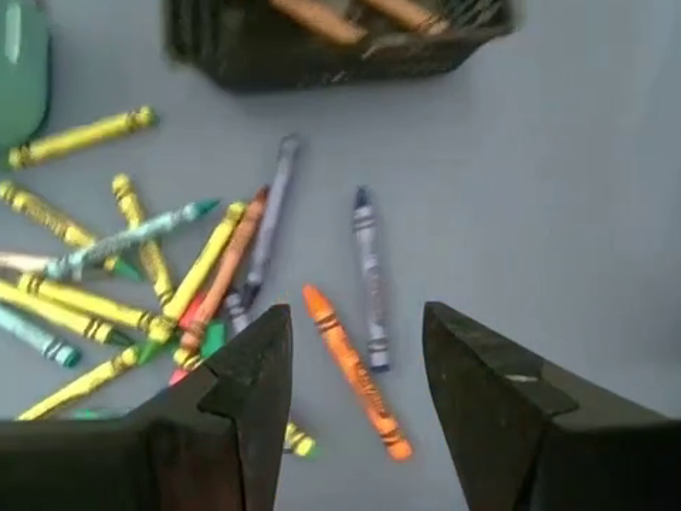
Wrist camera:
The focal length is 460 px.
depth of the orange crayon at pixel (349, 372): 8.6 inches
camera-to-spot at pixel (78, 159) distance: 9.5 inches
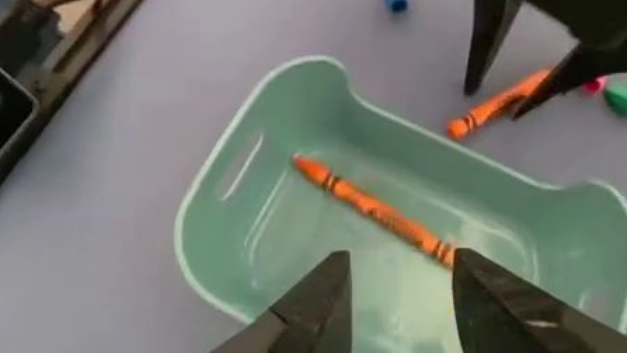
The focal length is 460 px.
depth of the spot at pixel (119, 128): 9.6 inches
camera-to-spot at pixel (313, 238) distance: 8.5 inches
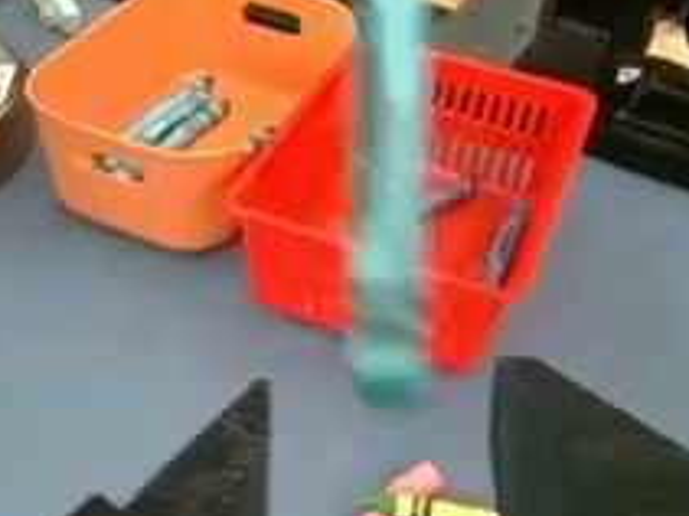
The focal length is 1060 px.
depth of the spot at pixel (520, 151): 19.4 inches
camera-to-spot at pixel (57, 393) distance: 15.0 inches
